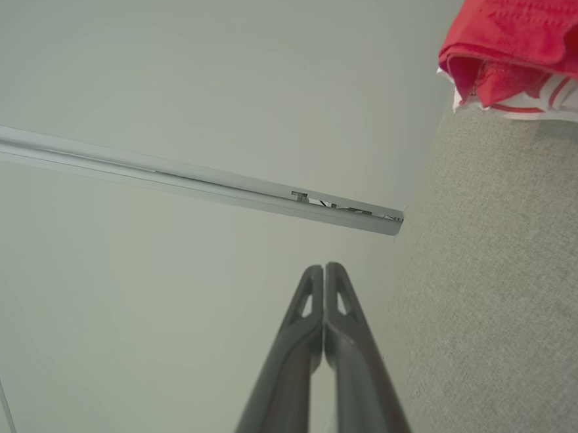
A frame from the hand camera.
direct distance the spot at [128, 35]–the spot at [184, 4] (centimeters) = 11.9
viewer distance to the spot at [209, 32] (centimeters) = 63.7
range delta the spot at [165, 245] minus the spot at [128, 35] (centimeters) = 14.5
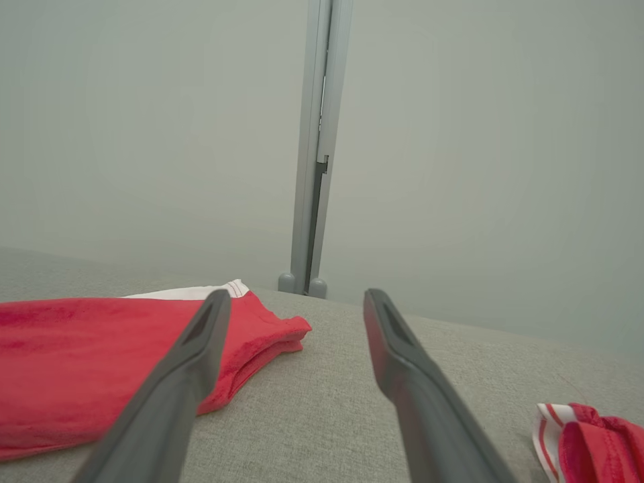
direct distance the spot at [549, 310]–the spot at [195, 31] (centimeters) = 86.6
viewer distance to the spot at [638, 178] (centimeters) = 59.3
range delta the spot at [349, 363] minus the spot at [374, 400] (centimeters) = 3.9
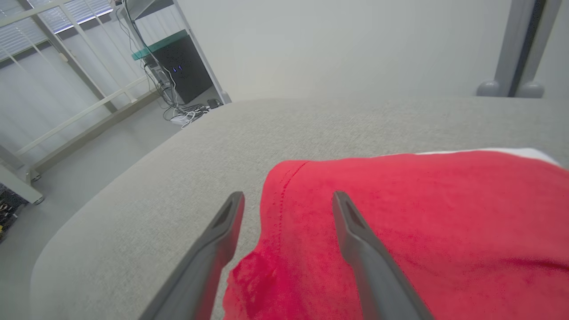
direct distance the spot at [419, 133]–the spot at [61, 75] (centimeters) = 259.2
viewer distance to the spot at [106, 109] (centimeters) = 200.2
range delta the spot at [61, 75] minus the spot at [146, 192] (centimeters) = 138.7
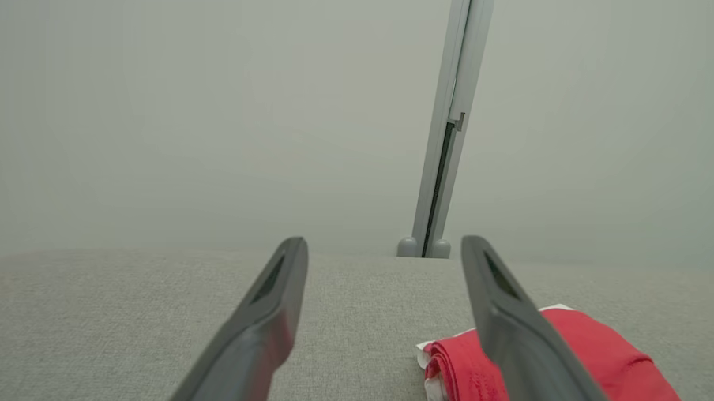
direct distance the spot at [204, 193]–the spot at [553, 8] (centimeters) = 70.3
viewer distance to the spot at [357, 152] (centimeters) = 72.9
